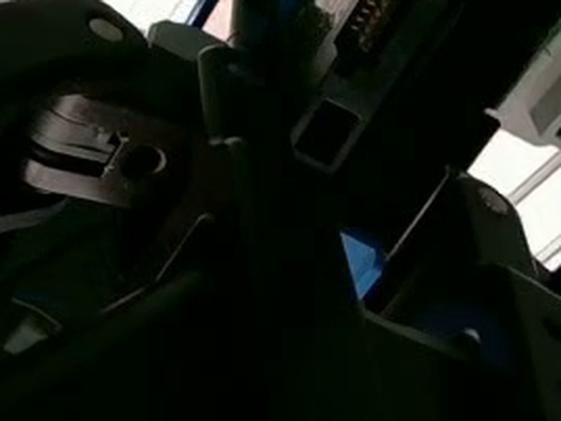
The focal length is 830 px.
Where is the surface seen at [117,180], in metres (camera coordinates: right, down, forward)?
(-0.022, -0.004, 0.109)

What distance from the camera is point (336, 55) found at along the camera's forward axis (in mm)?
126

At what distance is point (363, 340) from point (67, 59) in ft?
0.162

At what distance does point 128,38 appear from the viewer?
0.361 ft

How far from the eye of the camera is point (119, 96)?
107 mm

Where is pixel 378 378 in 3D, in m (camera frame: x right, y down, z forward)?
(0.010, 0.017, 0.088)

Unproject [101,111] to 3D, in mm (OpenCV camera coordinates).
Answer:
(-23, -13, 105)

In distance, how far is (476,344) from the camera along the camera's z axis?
10.3 cm

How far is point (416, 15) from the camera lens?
0.122 m

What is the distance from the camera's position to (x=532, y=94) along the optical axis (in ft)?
1.240

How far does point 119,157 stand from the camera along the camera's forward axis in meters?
0.109

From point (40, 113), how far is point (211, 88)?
0.076 feet

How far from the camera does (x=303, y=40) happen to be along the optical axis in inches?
5.63

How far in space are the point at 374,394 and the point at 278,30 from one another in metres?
0.093

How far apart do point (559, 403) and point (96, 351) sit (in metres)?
0.049

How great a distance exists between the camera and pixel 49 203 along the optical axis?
109 millimetres
